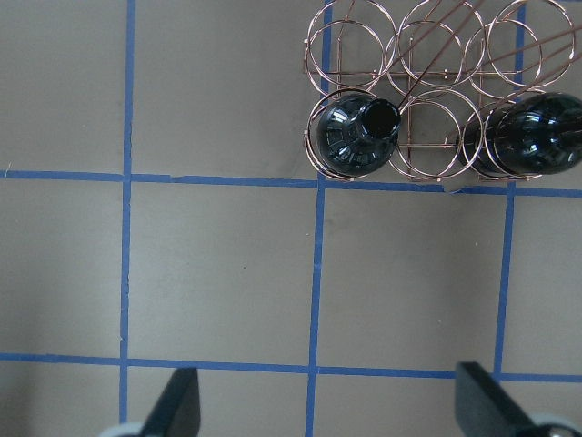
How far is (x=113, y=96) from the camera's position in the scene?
1.720 feet

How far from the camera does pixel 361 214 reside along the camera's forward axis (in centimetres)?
53.1

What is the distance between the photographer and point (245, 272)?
53.8cm

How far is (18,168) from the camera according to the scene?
53.2 cm

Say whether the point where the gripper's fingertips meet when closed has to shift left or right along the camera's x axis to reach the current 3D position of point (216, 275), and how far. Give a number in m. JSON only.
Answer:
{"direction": "left", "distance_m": 0.113}

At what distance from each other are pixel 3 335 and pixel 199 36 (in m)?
0.462

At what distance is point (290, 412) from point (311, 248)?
0.218 meters

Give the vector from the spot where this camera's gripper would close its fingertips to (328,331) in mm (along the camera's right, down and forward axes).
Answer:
(31, 89, 382)

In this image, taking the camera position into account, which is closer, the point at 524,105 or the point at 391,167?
the point at 524,105

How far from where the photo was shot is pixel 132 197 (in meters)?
0.533

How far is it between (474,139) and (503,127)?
54 millimetres

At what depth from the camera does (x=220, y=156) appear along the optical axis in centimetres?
52.8

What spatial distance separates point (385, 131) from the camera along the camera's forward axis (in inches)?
10.70

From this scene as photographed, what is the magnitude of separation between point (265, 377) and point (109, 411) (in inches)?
8.35

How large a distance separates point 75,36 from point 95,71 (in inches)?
1.95

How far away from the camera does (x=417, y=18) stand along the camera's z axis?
51.6 cm

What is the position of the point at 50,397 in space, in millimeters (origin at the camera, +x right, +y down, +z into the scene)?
(-325, 240, 551)

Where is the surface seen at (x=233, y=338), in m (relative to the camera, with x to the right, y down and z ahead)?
(-0.082, 0.158, 0.544)

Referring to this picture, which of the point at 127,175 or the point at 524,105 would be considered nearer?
the point at 524,105

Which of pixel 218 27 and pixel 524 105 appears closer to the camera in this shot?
pixel 524 105

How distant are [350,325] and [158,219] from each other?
28.0cm

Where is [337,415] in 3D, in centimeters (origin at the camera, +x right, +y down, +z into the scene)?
(5.4, 26.1, 54.9)

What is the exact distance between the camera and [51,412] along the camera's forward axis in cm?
55.3

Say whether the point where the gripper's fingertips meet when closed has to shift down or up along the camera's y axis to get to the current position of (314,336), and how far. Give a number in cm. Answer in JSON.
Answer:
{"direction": "down", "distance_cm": 9.6}

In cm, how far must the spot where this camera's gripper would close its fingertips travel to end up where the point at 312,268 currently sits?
37.7
